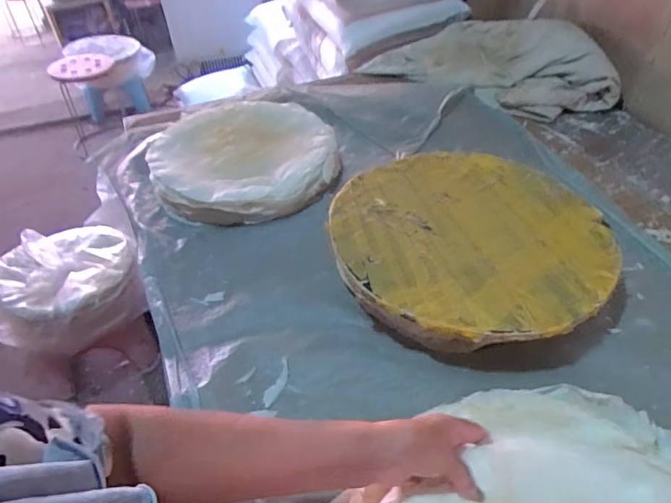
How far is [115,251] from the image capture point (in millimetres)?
1441

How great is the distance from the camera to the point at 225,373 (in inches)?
25.43

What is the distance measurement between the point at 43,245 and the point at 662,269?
156.3 centimetres

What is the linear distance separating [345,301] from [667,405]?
43.7 cm

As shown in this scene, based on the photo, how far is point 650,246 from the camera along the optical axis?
2.667 feet

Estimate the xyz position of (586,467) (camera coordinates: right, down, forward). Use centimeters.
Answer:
(24.9, 21.5, 48.2)

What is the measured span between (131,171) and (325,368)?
657mm

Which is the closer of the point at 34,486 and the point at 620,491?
the point at 34,486

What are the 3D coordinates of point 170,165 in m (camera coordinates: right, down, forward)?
(-0.320, -0.167, 0.939)

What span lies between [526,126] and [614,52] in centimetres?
29.8

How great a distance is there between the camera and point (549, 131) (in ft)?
3.62

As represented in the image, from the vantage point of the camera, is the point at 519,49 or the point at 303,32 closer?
the point at 519,49

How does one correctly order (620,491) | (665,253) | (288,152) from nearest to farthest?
(620,491)
(665,253)
(288,152)

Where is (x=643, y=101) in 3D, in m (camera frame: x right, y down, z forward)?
(0.700, -0.342, 1.105)

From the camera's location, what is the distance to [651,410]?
600mm

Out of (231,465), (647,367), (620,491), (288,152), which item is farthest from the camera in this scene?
(288,152)

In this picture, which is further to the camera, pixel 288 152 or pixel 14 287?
pixel 14 287

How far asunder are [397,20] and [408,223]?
1.16 m

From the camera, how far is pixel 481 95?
122.2cm

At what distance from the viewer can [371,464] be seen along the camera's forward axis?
417mm

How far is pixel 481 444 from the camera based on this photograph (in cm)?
48.0

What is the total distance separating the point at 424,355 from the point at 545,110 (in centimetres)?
79.0

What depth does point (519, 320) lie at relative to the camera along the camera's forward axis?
60.5cm
